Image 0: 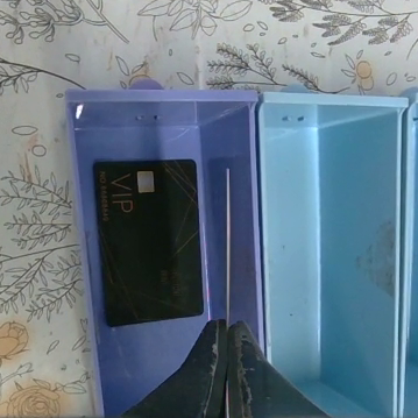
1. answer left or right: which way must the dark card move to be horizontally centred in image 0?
right
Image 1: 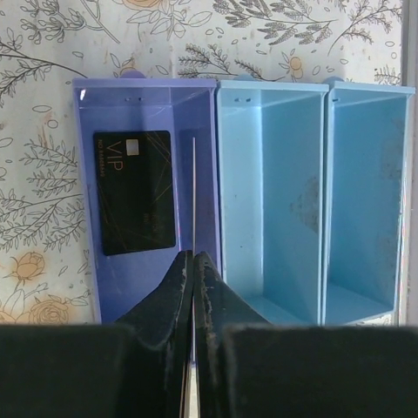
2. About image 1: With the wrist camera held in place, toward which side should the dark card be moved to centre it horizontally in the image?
right
